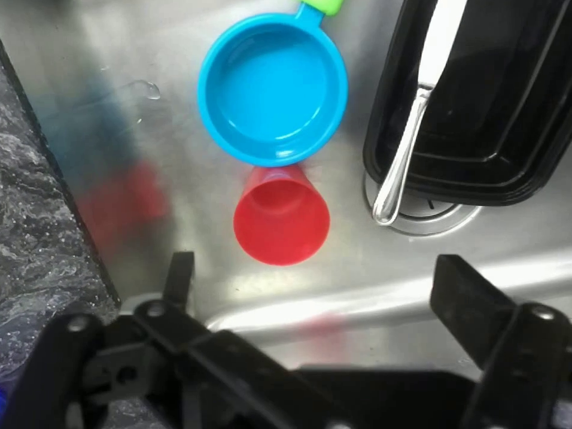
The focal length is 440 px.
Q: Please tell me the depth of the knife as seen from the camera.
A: 36.4 cm.
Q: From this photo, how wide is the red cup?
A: 7.8 cm.
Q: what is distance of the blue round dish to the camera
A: 37.4 cm.
